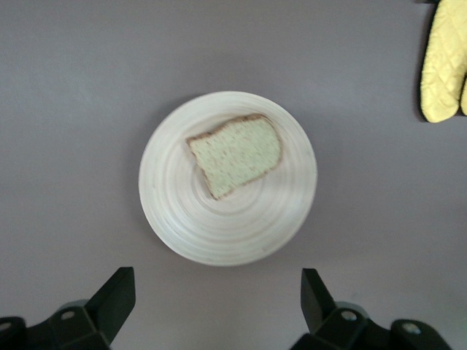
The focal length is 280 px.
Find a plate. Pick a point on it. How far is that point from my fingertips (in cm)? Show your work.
Where the fingertips would meet: pixel (218, 285), depth ≈ 16.4 cm
Plate: pixel (238, 229), depth ≈ 52.1 cm
Ahead = object depth − fingertip depth = 52.1 − 16.4 = 35.7 cm
Right of the fingertips ≈ 1.6 cm
Down from the fingertips ≈ 3.2 cm
Straight-line distance = √(ahead² + right² + down²) = √(35.7² + 1.6² + 3.2²) = 35.9 cm
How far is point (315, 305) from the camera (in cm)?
12.2
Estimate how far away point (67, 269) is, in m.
0.487
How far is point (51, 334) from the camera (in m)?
0.096
